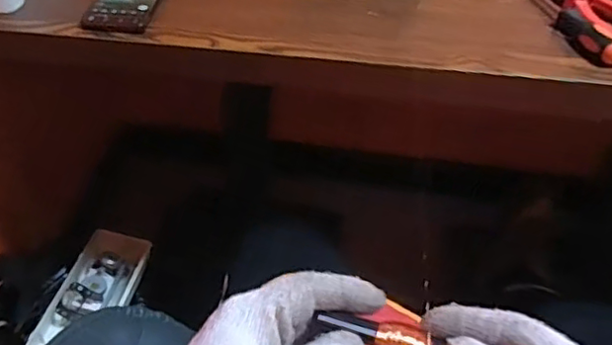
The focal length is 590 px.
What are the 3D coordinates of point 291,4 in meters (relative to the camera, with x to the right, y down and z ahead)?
(-0.019, -0.196, 0.691)

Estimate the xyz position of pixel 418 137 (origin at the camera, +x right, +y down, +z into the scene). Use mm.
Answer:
(214, -70, 1232)

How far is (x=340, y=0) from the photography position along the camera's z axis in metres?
0.709

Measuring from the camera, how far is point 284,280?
1.216 feet

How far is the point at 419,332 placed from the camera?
0.363 metres

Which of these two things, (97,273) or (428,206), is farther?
(428,206)

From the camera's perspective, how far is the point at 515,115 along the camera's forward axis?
1183 mm

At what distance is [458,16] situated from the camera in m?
0.703

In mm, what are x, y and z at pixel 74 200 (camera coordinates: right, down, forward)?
(-485, 60, 1190)

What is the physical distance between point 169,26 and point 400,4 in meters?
0.273

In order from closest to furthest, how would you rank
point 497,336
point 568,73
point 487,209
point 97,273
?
point 497,336 → point 568,73 → point 97,273 → point 487,209

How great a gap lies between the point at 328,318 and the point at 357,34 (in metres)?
0.386

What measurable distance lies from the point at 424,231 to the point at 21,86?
86.2 centimetres

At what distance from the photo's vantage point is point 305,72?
1163 millimetres

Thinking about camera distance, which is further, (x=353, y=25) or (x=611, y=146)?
(x=611, y=146)

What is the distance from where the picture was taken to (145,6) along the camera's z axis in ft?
2.078

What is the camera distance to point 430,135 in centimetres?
123.0

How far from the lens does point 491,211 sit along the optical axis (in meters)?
1.263

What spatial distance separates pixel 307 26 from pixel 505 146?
2.180ft

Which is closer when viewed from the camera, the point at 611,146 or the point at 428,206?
the point at 611,146

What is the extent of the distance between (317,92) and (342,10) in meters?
0.484

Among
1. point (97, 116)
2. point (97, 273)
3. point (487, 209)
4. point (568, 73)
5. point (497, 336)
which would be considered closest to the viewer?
point (497, 336)

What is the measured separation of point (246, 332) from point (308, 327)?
44 mm
